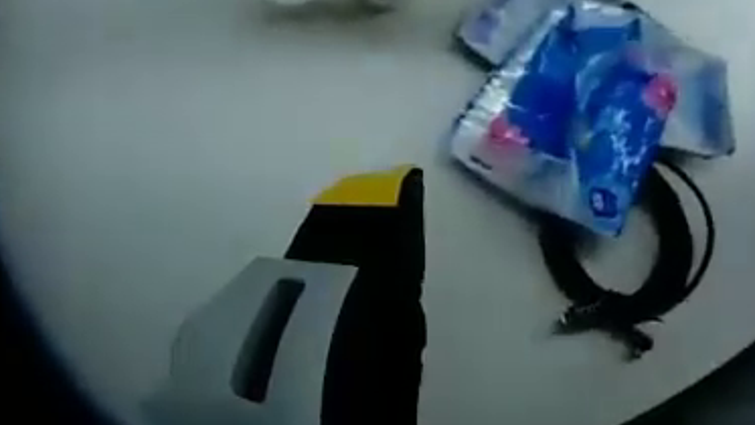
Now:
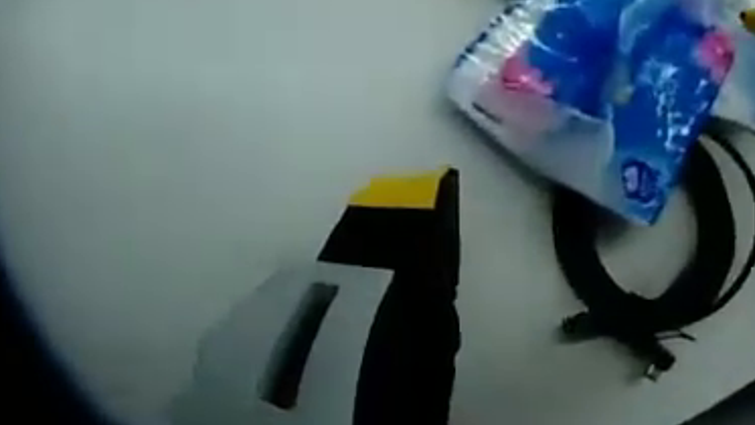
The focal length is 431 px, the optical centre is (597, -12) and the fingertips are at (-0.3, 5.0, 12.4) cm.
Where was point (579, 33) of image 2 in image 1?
[545, 93]
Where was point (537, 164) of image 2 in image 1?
[523, 198]
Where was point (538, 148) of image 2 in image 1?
[523, 186]
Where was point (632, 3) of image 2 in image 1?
[585, 65]
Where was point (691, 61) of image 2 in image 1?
[639, 104]
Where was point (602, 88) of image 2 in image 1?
[566, 136]
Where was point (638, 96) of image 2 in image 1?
[596, 138]
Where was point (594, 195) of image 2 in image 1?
[569, 217]
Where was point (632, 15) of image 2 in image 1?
[586, 75]
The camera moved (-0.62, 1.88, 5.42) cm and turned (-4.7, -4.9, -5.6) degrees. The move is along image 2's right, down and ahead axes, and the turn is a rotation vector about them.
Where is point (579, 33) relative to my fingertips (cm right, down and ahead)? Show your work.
Same point in image 1: (545, 93)
Lens distortion: too large to triangulate
Depth by eye ≈ 19.9 cm
Right of the camera = (x - centre x) · depth / focal length = (579 - 597) · 19.9 / 431 = -0.8 cm
Down from the camera = (y - centre y) · depth / focal length = (33 - (-12)) · 19.9 / 431 = 2.1 cm
From the fingertips = (right, down, depth) - fingertips = (-0.8, 2.1, 19.9) - (-0.3, 5.0, 12.4) = (-0.5, -2.9, 7.5) cm
Between the fingers? no
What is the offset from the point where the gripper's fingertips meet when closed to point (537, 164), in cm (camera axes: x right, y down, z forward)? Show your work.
Same point in image 1: (523, 198)
Lens distortion: too large to triangulate
Depth by eye ≈ 15.1 cm
Right of the camera ≈ -2.3 cm
Down from the camera ≈ 6.6 cm
From the fingertips = (right, down, depth) - fingertips = (-2.3, 6.6, 15.1) - (-0.3, 5.0, 12.4) = (-2.0, 1.6, 2.7) cm
Between the fingers? no
